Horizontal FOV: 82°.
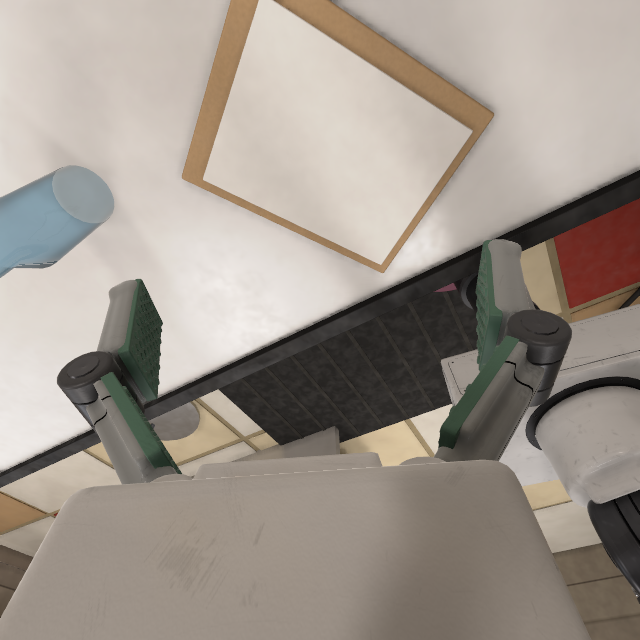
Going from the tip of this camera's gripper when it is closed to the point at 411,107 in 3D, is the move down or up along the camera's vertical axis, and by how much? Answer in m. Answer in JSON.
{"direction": "up", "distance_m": 0.268}

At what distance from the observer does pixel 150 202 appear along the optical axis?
0.578 metres

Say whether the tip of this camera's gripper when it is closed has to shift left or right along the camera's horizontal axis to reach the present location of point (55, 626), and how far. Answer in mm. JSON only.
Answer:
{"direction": "left", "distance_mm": 30}

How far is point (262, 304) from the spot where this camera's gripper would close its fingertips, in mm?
548

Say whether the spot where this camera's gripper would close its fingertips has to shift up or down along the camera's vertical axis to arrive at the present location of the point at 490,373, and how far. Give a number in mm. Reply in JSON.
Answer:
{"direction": "down", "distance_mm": 29}

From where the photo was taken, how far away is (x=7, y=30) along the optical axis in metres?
0.450

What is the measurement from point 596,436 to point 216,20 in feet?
2.370

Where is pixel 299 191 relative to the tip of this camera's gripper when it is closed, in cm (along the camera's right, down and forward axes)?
(-2.7, -17.9, 40.0)

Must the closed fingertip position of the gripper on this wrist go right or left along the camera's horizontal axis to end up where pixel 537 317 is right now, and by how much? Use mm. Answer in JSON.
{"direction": "right", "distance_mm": 65}

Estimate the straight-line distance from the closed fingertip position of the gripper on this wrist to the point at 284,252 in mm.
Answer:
487

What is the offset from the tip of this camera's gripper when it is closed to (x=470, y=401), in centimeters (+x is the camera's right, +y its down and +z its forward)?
(3.9, 3.4, -7.3)

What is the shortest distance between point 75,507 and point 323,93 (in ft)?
1.753

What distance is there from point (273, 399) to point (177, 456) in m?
0.898

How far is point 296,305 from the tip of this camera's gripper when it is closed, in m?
0.542

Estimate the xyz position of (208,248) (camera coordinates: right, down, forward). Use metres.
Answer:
(-0.189, -0.121, 0.626)

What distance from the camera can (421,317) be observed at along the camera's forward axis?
68.39 inches

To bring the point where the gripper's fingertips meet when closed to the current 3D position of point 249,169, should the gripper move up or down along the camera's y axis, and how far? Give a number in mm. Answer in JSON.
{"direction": "up", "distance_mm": 204}

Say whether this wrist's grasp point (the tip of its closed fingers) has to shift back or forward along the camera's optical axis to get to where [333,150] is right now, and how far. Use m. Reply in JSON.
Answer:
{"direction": "forward", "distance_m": 0.365}

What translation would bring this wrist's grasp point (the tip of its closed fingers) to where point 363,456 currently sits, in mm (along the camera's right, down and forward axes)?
(12, 40, -90)

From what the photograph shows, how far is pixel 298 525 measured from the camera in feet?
0.178
